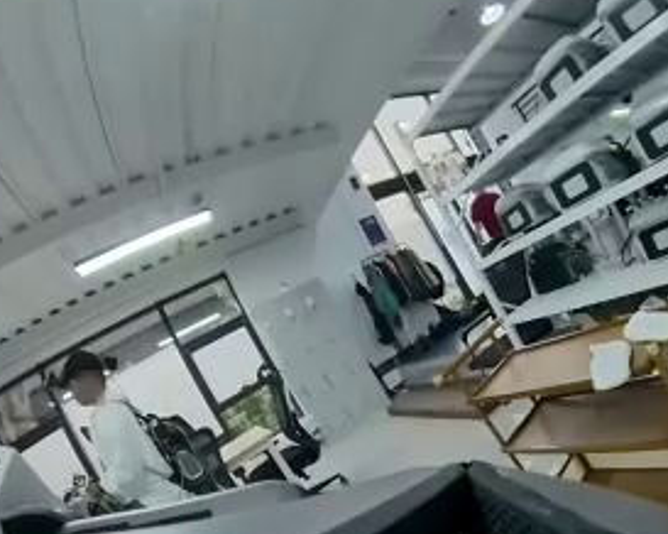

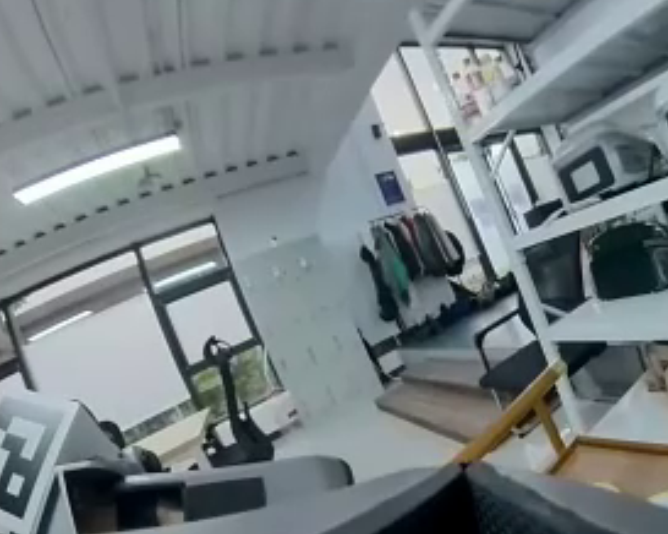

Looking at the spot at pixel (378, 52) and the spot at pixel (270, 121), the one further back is the spot at pixel (270, 121).
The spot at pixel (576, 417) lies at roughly 1.12m from the camera.
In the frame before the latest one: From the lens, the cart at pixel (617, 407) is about 0.80m away.
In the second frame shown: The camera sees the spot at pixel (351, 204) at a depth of 4.55m.
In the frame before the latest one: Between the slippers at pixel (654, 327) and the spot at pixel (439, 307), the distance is 4.92m.
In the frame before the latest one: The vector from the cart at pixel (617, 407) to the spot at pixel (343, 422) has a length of 3.82m.
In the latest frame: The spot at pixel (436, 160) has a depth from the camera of 5.32m.
